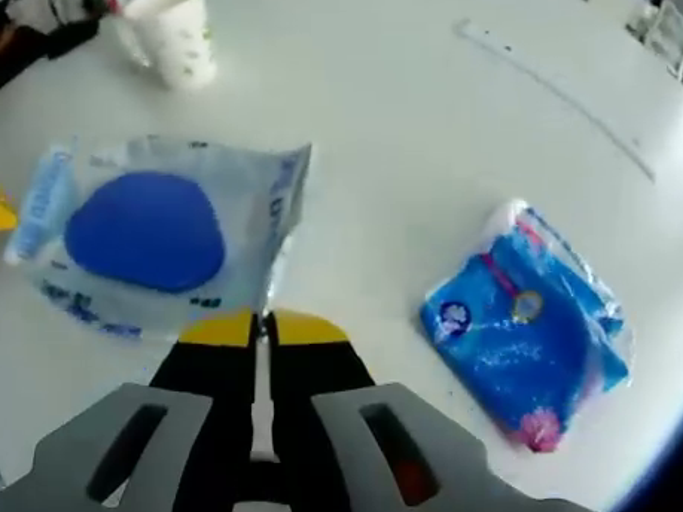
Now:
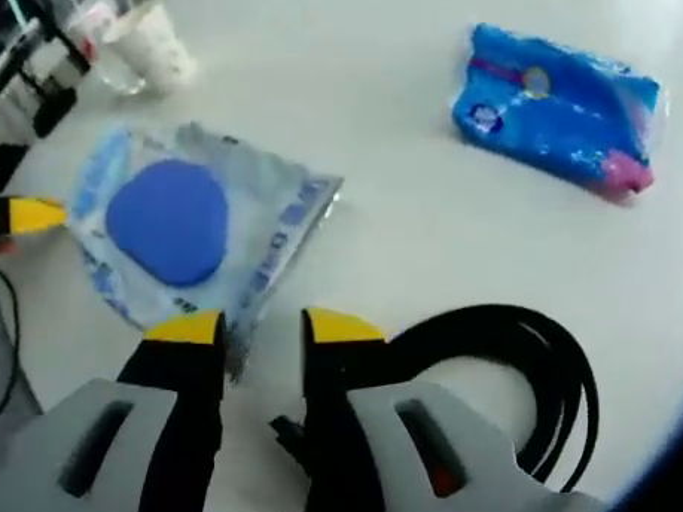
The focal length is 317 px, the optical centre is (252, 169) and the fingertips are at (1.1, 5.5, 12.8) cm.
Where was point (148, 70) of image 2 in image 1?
[158, 60]
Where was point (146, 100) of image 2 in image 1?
[152, 84]
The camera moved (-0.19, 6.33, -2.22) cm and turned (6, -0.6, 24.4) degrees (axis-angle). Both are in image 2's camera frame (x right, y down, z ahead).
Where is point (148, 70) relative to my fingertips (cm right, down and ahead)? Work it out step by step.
Match in image 1: (158, 60)
Lens distortion: small
Corrected for the turn = (158, 60) rotated by (-6, 0.6, -24.4) degrees = (135, 141)
Disparity in y = 141 - 70 = 71 px
Pixels from centre = 141 - 169 = -28 px
Depth = (focal length · move down - pixels from centre · move ahead) / disparity = (317 · 6.33 - (-28) · (-2.22)) / 71 = (2006.61 - 62.16) / 71 = 1944.45 / 71 = 27.4 cm
Right of the camera ≈ -9.8 cm
Down from the camera ≈ -9.2 cm
From the fingertips = (right, down, depth) - fingertips = (-9.8, -9.2, 27.4) - (1.1, 5.5, 12.8) = (-10.9, -14.7, 14.6) cm
Between the fingers? no
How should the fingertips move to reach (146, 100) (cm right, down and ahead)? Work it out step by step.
Match in image 1: (152, 84)
Lens distortion: small
Corrected for the turn = (152, 84) rotated by (-6, 0.6, -24.4) degrees = (138, 165)
Disparity in y = 165 - 100 = 65 px
Pixels from centre = 165 - 169 = -4 px
Depth = (focal length · move down - pixels from centre · move ahead) / disparity = (317 · 6.33 - (-4) · (-2.22)) / 65 = (2006.61 - 8.88) / 65 = 1997.73 / 65 = 30.7 cm
Right of the camera ≈ -10.9 cm
Down from the camera ≈ -7.1 cm
From the fingertips = (right, down, depth) - fingertips = (-10.9, -7.1, 30.7) - (1.1, 5.5, 12.8) = (-12.0, -12.6, 17.9) cm
Between the fingers? no
